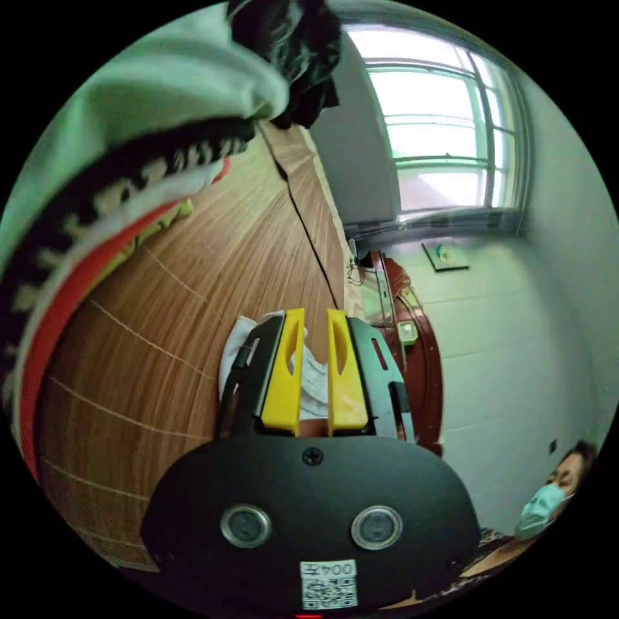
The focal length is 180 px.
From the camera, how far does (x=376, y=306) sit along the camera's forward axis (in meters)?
1.807

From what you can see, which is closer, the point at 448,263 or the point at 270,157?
the point at 270,157

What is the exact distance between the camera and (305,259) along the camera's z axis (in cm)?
65.3

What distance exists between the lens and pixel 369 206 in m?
2.270

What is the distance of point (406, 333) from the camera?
166.9 cm

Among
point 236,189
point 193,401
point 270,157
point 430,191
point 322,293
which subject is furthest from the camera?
point 430,191

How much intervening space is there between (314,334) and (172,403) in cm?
52.6

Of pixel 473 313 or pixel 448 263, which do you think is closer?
pixel 473 313

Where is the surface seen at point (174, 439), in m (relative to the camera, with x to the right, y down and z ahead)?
(-0.163, 0.147, 0.145)

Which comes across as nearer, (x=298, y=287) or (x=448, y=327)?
(x=298, y=287)

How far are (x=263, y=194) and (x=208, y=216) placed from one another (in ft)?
0.742

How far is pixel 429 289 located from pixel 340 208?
1650 mm

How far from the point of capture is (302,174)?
717 mm

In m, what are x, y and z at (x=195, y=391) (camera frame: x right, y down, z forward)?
(-0.153, 0.099, 0.194)

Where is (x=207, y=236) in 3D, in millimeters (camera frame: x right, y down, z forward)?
(-166, -122, 244)

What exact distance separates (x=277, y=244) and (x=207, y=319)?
30.7 cm

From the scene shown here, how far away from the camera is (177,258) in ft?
0.634

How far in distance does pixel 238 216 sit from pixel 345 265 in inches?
57.20

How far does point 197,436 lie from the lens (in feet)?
0.582

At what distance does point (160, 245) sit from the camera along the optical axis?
167mm

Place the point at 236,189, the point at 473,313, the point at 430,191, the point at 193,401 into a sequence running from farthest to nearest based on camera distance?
the point at 430,191 → the point at 473,313 → the point at 236,189 → the point at 193,401

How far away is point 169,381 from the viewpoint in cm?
16.3

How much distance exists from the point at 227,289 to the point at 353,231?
2.655 metres
